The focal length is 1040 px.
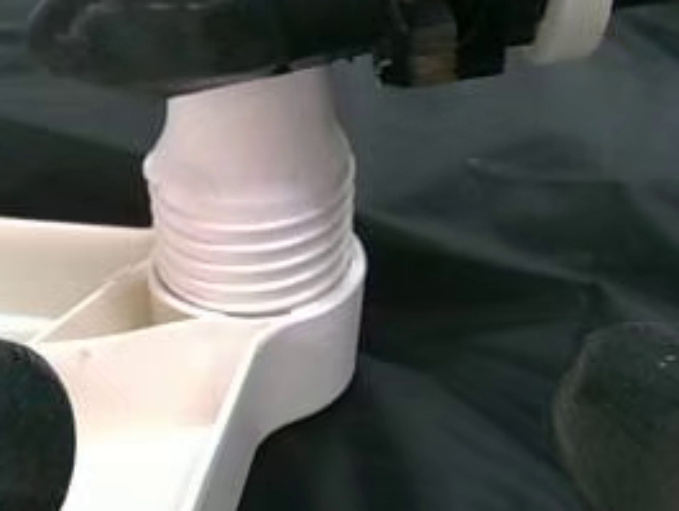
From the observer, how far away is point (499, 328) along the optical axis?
0.920ft

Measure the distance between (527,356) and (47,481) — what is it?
0.637 feet

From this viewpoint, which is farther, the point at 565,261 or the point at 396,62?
the point at 565,261

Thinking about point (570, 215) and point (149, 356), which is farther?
point (570, 215)

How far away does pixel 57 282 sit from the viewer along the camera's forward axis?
265mm

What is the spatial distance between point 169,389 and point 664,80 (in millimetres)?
241

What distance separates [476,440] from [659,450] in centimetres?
16.2

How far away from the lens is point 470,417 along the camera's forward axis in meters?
0.253

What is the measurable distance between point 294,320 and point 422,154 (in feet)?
0.424

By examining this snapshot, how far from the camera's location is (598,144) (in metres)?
0.356

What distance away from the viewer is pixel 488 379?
0.264 m

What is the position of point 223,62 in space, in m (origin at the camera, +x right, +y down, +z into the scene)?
(-0.021, -0.035, 0.189)

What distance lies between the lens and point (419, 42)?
0.200m

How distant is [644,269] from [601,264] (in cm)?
1.2

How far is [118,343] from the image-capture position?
0.232 metres

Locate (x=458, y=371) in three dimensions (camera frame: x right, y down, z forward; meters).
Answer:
(0.029, 0.029, 0.266)

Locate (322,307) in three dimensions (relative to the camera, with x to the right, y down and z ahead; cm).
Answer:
(-0.4, 1.2, 24.2)

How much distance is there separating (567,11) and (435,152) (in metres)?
0.155

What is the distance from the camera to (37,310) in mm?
268

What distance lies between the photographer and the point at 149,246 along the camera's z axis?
0.259 m
